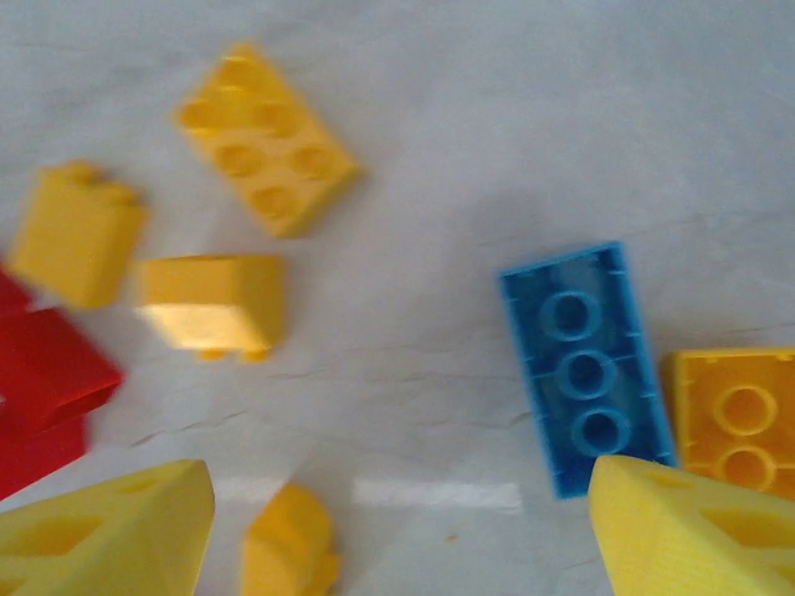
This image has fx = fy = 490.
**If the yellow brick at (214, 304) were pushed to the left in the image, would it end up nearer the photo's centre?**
no

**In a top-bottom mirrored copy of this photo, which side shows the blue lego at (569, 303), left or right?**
right

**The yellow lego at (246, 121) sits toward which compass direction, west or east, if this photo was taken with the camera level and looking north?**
west

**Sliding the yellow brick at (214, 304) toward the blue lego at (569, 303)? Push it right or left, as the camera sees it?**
right

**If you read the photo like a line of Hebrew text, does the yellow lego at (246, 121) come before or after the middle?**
after

